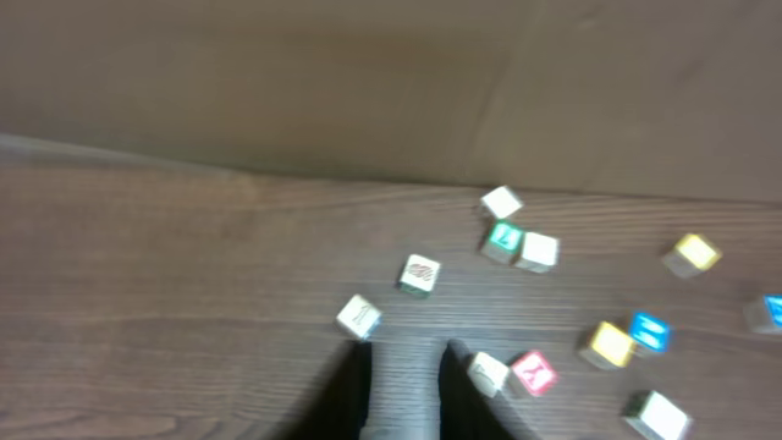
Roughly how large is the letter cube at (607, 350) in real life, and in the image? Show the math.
Real size ≈ 4.1 cm
Edges: (596, 366), (623, 331)
Size in pixels = √((623 − 596)² + (366 − 331)²) = 44 px
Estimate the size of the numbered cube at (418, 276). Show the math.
Real size ≈ 3.7 cm
Edges: (412, 293), (426, 258)
Size in pixels = √((426 − 412)² + (293 − 258)²) = 38 px
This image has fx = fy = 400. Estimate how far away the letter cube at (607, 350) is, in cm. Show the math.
Distance = focal length × real size / size in pixels = 400 × 4.1 / 44 = 37.3 cm
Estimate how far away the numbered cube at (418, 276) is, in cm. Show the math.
Distance = focal length × real size / size in pixels = 400 × 3.7 / 38 = 38.9 cm
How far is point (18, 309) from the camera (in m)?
0.384
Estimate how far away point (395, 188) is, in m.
0.462
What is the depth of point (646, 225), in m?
0.454
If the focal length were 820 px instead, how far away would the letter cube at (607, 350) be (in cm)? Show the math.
Distance = focal length × real size / size in pixels = 820 × 4.1 / 44 = 76.4 cm
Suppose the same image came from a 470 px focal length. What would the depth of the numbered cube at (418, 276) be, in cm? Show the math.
Distance = focal length × real size / size in pixels = 470 × 3.7 / 38 = 45.8 cm
